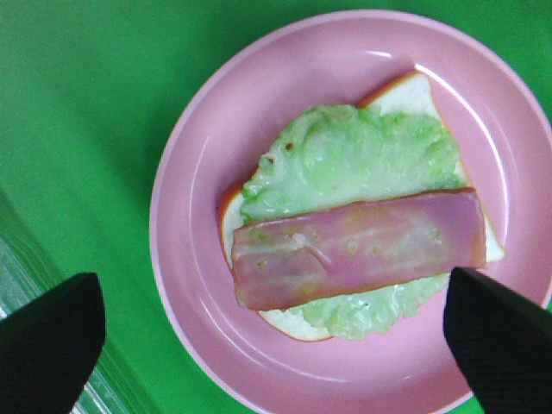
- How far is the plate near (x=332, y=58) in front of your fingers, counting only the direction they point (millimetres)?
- 121 mm.
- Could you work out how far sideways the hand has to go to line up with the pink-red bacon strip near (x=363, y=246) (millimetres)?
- 44 mm right.
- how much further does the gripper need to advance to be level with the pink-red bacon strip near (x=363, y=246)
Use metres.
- 0.081 m.
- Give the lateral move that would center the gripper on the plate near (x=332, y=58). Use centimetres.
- 3.1 cm right.
